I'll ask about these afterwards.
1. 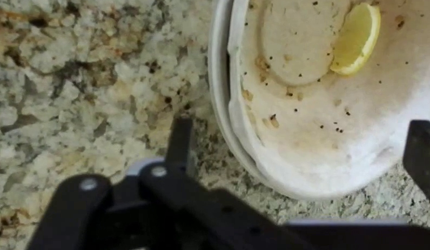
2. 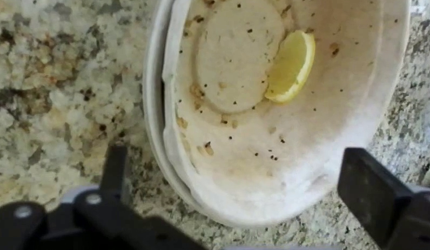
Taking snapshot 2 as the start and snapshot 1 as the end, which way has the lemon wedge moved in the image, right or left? Right.
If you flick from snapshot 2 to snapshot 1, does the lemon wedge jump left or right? Right.
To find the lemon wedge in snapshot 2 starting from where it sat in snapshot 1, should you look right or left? Left.
